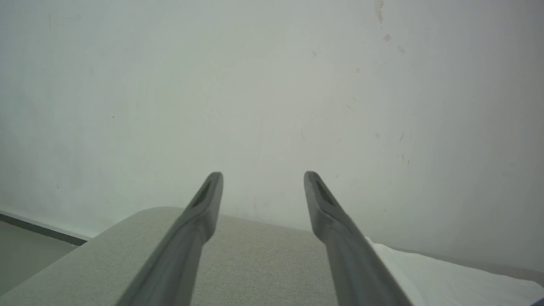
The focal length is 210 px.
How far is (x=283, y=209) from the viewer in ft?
2.121

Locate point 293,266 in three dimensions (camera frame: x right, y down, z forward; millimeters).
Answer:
(41, 214, 369)

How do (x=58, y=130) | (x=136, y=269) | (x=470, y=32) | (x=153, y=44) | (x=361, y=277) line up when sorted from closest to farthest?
(x=361, y=277), (x=136, y=269), (x=470, y=32), (x=153, y=44), (x=58, y=130)

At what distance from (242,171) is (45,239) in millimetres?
699

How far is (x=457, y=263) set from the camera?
593mm

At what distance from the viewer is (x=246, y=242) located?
1.405ft

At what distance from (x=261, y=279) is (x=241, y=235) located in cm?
13.0

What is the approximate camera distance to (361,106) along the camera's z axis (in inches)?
21.64

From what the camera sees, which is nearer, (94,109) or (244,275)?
(244,275)

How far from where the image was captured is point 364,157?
576 mm

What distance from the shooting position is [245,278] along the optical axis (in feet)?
1.095

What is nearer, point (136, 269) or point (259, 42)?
point (136, 269)

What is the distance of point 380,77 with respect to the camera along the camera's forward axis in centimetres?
52.8

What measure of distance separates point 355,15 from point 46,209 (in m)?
1.339

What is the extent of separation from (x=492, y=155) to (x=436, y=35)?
1.132ft

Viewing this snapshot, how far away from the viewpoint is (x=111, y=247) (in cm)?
37.9

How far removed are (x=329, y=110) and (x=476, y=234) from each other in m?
0.555

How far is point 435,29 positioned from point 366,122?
270 millimetres

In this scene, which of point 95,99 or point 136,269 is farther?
point 95,99

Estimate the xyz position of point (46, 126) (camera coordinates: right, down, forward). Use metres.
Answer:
(-0.833, -0.074, 0.743)

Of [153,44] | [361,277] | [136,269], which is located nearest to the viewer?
[361,277]

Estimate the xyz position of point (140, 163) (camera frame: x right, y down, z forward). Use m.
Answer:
(-0.436, 0.056, 0.700)

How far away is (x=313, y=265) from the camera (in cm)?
37.5
